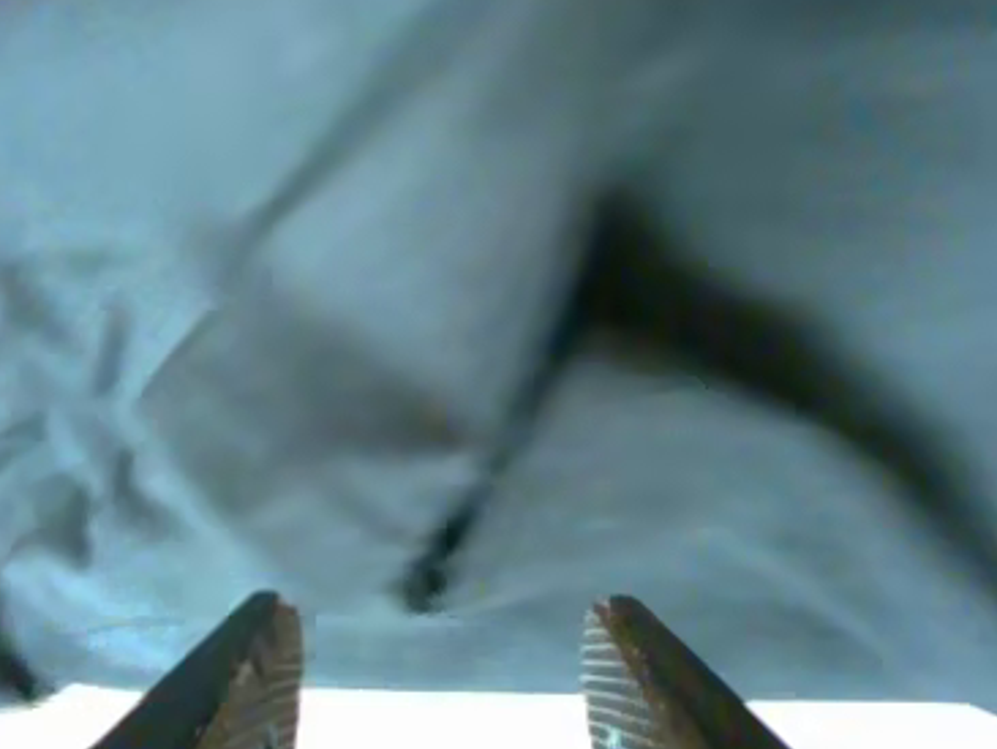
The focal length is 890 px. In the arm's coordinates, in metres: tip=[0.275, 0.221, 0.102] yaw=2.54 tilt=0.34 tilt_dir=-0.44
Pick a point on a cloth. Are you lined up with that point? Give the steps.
Cloth: at (666, 241)
Spot straight below the gripper: (608, 270)
Gap right in the picture ≈ 0.010 m
Gap up in the picture ≈ 0.007 m
Picture right, in the arm's axes = (cos(yaw), sin(yaw)) = (cos(2.54), sin(2.54)) = (-0.824, 0.566)
Picture up, in the arm's axes = (-sin(yaw), cos(yaw)) = (-0.566, -0.824)
Move = gap right * picture right + gap up * picture up = 0.010 * (-0.824, 0.566) + 0.007 * (-0.566, -0.824) = (-0.012, 0.000) m
New position = tip + move = (0.275, 0.221) + (-0.012, 0.000) = (0.263, 0.221) m
Length of the move = sqrt((-0.012)^2 + 0.000^2) = 0.012 m
Lined up (within 0.02 m)? 0.012 < 0.02, so yes
